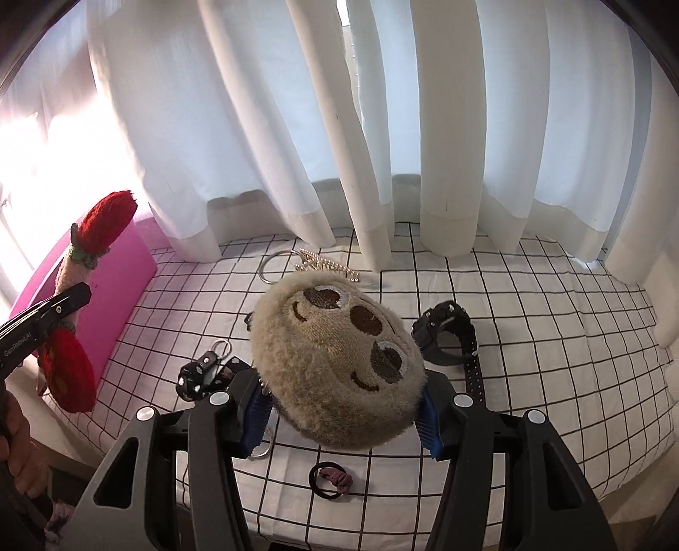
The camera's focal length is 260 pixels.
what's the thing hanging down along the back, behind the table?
It's a set of white curtains.
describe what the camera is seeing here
A two-jaw gripper is holding a fuzzy beige face plush over a white grid-patterned cloth with small accessories on it, in front of white curtains.
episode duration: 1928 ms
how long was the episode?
1928 ms
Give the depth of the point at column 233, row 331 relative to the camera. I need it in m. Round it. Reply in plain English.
About 0.32 m from the camera.
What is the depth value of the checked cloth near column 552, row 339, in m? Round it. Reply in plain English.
Estimated at 0.24 m.
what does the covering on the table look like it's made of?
Fabric, probably
